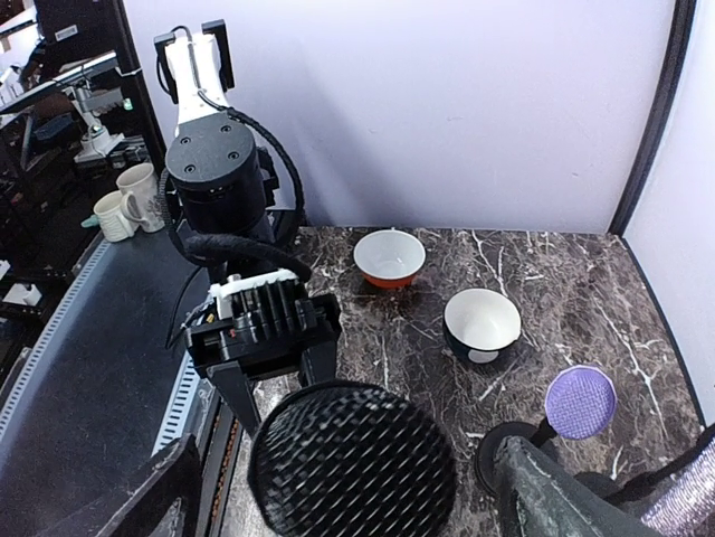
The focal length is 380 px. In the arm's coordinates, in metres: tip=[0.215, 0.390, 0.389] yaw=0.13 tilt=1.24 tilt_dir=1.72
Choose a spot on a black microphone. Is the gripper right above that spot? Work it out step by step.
Black microphone: pixel (351, 461)
Where the gripper would land: below the image
Offset right in the image ~ 0.002 m
Offset up in the image ~ -0.006 m (measured parallel to the ground, though from here the point appears above the landing spot)
Image right, in the arm's axes = (cos(yaw), sin(yaw)) = (cos(0.13), sin(0.13)) = (0.992, 0.130)
Image up, in the arm's axes = (-sin(yaw), cos(yaw)) = (-0.130, 0.992)
Move = offset right * image right + offset up * image up = 0.002 * (0.992, 0.130) + (-0.006) * (-0.130, 0.992) = (0.003, -0.006) m
Goal = tip + move = (0.215, 0.390) + (0.003, -0.006) = (0.218, 0.384) m
Distance to move = sqrt(0.003**2 + (-0.006)**2) = 0.007 m
Lined up (within 0.02 m)? 0.007 < 0.02, so yes
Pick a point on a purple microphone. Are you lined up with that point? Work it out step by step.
Purple microphone: pixel (582, 399)
Where the gripper would land: below the image
Offset right in the image ~ 0.134 m
Offset up in the image ~ 0.050 m
Image right, in the arm's axes = (cos(yaw), sin(yaw)) = (cos(0.13), sin(0.13)) = (0.992, 0.130)
Image up, in the arm's axes = (-sin(yaw), cos(yaw)) = (-0.130, 0.992)
Move = offset right * image right + offset up * image up = 0.134 * (0.992, 0.130) + 0.050 * (-0.130, 0.992) = (0.126, 0.067) m
Goal = tip + move = (0.215, 0.390) + (0.126, 0.067) = (0.341, 0.457) m
Distance to move = sqrt(0.126**2 + 0.067**2) = 0.143 m
Lined up (within 0.02 m)? 0.143 >= 0.02, so no
